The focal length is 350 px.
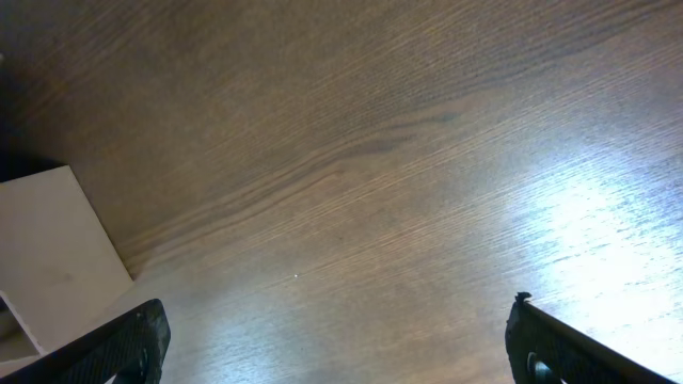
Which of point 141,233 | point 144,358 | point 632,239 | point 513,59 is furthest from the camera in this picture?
point 141,233

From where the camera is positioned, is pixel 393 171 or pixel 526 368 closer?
pixel 526 368

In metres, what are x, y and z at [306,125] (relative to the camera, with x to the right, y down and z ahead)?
(-0.026, -0.054, 0.284)

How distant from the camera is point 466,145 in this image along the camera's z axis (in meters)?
0.273

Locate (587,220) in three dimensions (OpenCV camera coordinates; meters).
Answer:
(0.203, 0.024, 0.280)

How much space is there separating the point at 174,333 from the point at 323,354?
0.542ft

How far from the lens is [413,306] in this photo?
325mm

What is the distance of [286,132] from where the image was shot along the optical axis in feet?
0.944

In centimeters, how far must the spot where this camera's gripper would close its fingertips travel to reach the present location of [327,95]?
21.1

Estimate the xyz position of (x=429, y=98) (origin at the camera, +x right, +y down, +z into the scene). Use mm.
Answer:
(70, -71, 265)

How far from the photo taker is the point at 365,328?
1.117 ft

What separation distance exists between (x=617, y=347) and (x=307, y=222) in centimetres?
30.4

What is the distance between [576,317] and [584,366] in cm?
30.5

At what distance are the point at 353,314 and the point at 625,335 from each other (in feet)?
0.803

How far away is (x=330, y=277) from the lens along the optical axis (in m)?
0.327

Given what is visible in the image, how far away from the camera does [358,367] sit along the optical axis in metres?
0.357

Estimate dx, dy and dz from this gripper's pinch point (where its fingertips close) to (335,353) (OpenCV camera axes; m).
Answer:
(-0.003, 0.133, 0.260)

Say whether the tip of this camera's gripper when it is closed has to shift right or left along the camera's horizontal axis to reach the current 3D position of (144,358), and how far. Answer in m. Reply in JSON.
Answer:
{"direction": "left", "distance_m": 0.047}

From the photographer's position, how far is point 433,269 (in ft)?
1.019

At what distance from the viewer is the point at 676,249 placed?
0.278 m

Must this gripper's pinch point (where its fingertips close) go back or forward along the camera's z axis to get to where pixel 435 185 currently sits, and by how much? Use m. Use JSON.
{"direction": "forward", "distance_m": 0.191}

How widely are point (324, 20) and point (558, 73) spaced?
17.5cm

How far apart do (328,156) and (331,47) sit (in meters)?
0.085

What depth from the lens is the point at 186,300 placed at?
35.8 cm

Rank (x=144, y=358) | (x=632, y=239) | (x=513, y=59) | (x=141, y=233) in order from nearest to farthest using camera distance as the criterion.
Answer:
(x=144, y=358)
(x=513, y=59)
(x=632, y=239)
(x=141, y=233)

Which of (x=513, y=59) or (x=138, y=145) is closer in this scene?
(x=513, y=59)

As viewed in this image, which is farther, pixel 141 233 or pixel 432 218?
pixel 141 233
